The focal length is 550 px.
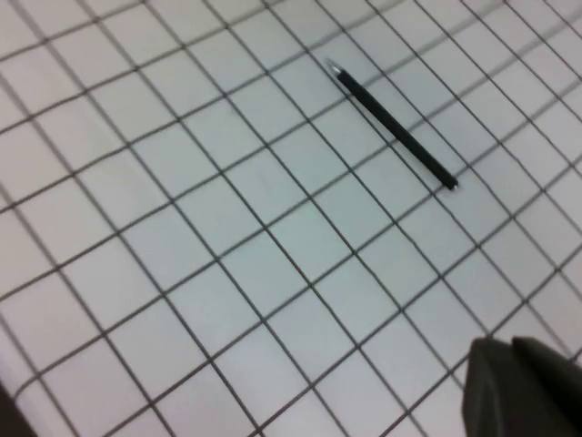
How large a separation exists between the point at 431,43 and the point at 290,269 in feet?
0.701

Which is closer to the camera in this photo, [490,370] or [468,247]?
[490,370]

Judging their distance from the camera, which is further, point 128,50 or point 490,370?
point 128,50

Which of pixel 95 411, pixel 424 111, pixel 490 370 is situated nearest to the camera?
pixel 490 370

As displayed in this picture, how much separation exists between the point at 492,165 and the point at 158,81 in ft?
0.796

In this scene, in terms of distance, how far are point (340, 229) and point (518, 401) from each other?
27.6 cm

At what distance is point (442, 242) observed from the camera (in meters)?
0.375

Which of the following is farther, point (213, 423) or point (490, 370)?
point (213, 423)

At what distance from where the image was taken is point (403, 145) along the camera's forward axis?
0.394 meters

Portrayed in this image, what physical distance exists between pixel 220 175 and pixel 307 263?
0.082 metres

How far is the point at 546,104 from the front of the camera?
429 millimetres

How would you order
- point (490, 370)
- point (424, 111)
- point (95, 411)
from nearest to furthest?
point (490, 370), point (95, 411), point (424, 111)

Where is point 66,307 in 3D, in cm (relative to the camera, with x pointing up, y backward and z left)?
(-4.3, -31.3, 12.5)

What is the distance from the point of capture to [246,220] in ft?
1.164

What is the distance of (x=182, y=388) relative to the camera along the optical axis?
1.020ft

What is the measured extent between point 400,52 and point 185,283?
237 mm

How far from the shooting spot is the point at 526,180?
40.4cm

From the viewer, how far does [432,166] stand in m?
0.392

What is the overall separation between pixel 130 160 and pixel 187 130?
0.044 m

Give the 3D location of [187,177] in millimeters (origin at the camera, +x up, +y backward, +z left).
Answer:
(34, -356, 65)

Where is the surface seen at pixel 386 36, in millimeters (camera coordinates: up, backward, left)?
(146, -420, -73)

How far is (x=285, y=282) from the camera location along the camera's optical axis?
1.133ft

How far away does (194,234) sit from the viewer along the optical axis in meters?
0.345
